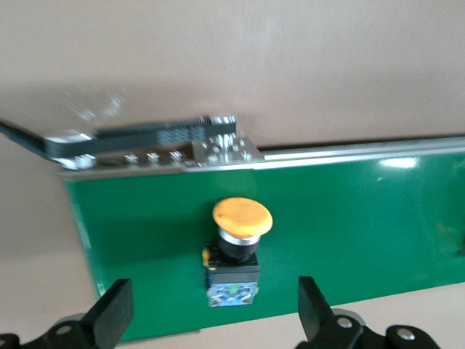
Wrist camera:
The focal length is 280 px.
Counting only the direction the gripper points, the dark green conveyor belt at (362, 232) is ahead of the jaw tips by 7 cm.
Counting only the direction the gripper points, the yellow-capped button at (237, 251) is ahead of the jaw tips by 3 cm.
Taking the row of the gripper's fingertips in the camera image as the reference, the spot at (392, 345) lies below it.
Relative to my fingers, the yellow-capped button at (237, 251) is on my right.
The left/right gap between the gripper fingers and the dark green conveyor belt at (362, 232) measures 12 cm right.
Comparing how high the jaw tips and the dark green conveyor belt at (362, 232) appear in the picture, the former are lower.
